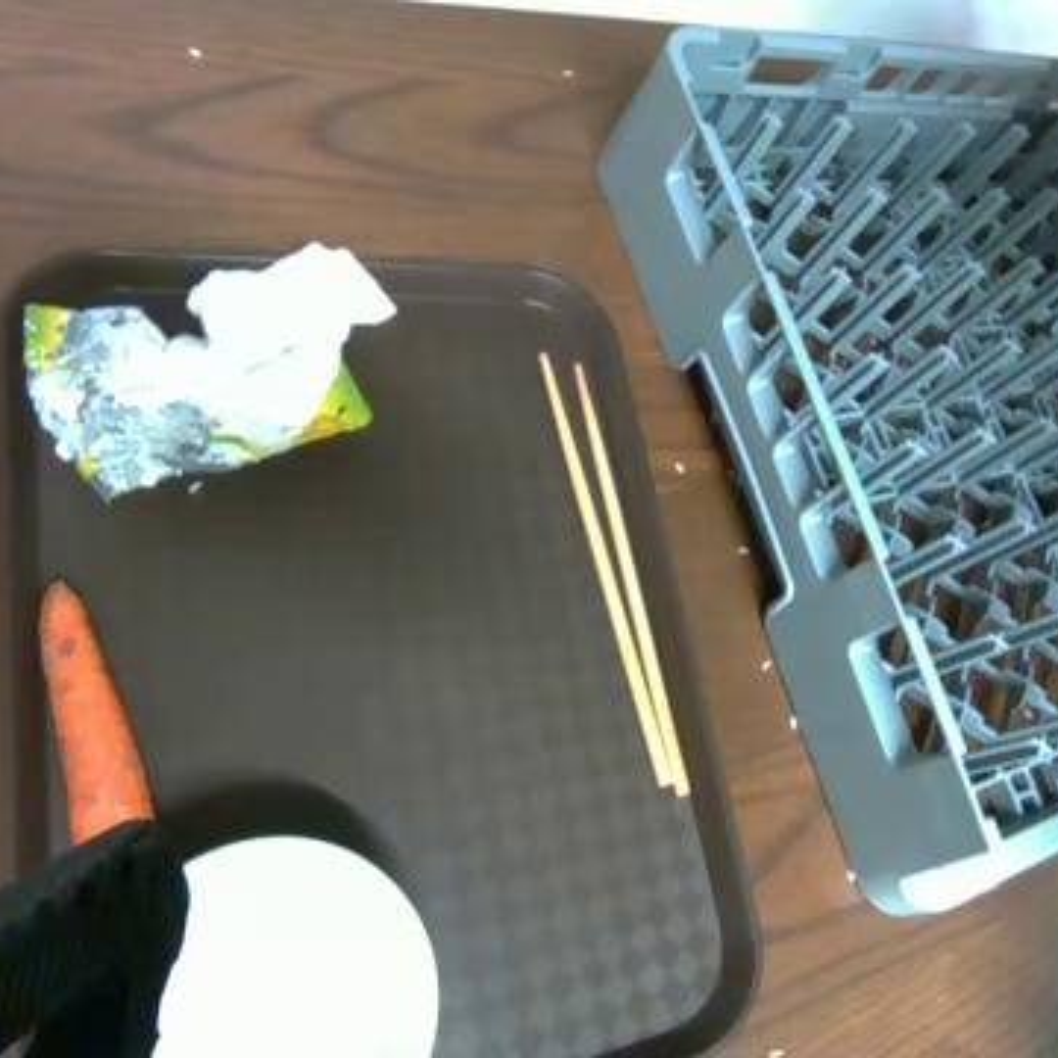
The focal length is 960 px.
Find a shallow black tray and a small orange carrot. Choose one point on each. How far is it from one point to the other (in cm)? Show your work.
Shallow black tray: pixel (348, 606), depth ≈ 44.2 cm
Small orange carrot: pixel (107, 783), depth ≈ 35.7 cm
Difference across the image ≈ 8.9 cm
Depth difference = 44.2 − 35.7 = 8.5 cm
Straight-line distance = √(difference across the image² + depth difference²) = √(8.9² + 8.5²) = 12.3 cm
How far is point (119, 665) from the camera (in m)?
0.395
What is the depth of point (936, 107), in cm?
63.7
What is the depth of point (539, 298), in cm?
54.7
